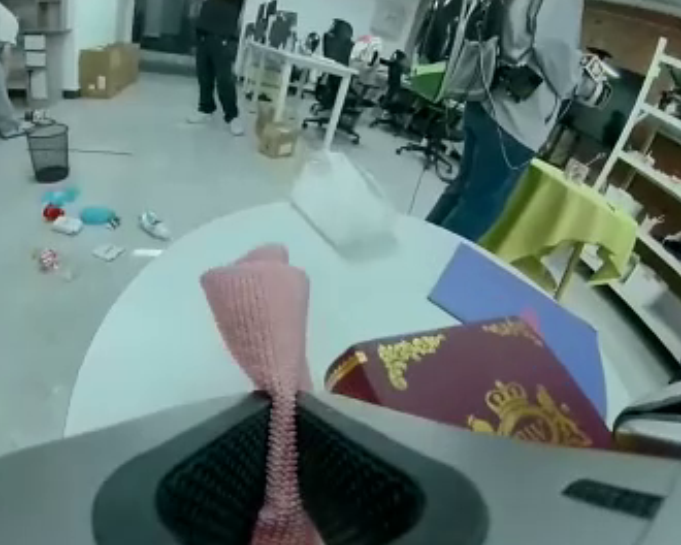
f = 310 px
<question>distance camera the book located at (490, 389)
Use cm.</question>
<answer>17.3 centimetres</answer>
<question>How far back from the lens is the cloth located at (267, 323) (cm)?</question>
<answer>11.4 centimetres</answer>
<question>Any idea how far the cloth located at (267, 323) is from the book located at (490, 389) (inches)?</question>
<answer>5.4 inches</answer>
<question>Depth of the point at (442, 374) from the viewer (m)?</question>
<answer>0.170 metres</answer>
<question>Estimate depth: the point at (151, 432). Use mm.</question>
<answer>66 millimetres</answer>
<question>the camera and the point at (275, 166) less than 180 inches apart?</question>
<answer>Yes</answer>
